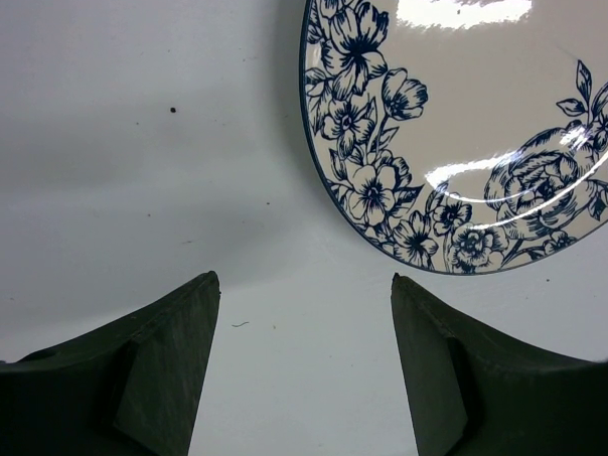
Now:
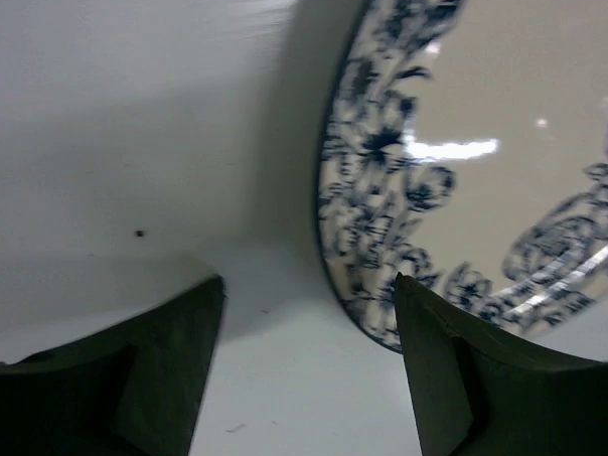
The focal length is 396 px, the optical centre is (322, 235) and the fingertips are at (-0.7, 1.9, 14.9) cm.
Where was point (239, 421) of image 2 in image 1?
[244, 318]
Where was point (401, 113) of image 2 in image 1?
[378, 24]
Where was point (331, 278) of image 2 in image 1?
[318, 159]
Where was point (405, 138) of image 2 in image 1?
[383, 49]
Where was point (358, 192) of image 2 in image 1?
[342, 89]
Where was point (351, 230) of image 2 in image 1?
[336, 120]
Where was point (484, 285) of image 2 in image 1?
[466, 210]
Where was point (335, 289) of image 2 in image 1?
[321, 168]
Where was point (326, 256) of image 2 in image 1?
[312, 135]
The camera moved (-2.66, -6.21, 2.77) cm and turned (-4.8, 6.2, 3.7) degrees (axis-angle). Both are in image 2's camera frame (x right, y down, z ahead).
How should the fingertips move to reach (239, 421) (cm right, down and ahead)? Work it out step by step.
In image 1: (244, 318)
Lens distortion: small
Without the rotation = (244, 318) rotated by (4.8, -6.2, -3.7) degrees = (204, 292)
Parallax in y = 292 - 421 = -129 px
Pixels from centre = 292 - 235 = 57 px
Depth = (focal length × move down - pixels from centre × move ahead) / parallax = (396 × (-6.21) - 57 × 2.77) / (-129) = (-2459.16 - 157.89) / (-129) = -2617.05 / (-129) = 20.3 cm
Right of the camera = (x - centre x) × depth / focal length = (239 - 322) × 20.3 / 396 = -4.3 cm
Down from the camera = (y - centre y) × depth / focal length = (421 - 235) × 20.3 / 396 = 9.5 cm
Offset = (right, down, depth) - fingertips = (-4.3, 9.5, 20.3) - (-0.7, 1.9, 14.9) = (-3.6, 7.6, 5.4) cm
Between the fingers? no
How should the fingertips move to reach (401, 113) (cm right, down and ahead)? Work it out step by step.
In image 1: (378, 24)
Lens distortion: small
Without the rotation = (378, 24) rotated by (4.8, -6.2, -3.7) degrees = (321, -21)
Parallax in y = -21 - 113 = -134 px
Pixels from centre = -21 - 235 = -256 px
Depth = (focal length × move down - pixels from centre × move ahead) / parallax = (396 × (-6.21) - (-256) × 2.77) / (-134) = (-2459.16 - (-709.12)) / (-134) = -1750.04 / (-134) = 13.1 cm
Right of the camera = (x - centre x) × depth / focal length = (401 - 322) × 13.1 / 396 = 2.6 cm
Down from the camera = (y - centre y) × depth / focal length = (113 - 235) × 13.1 / 396 = -4.0 cm
Offset = (right, down, depth) - fingertips = (2.6, -4.0, 13.1) - (-0.7, 1.9, 14.9) = (3.3, -5.9, -1.8) cm
Between the fingers? no
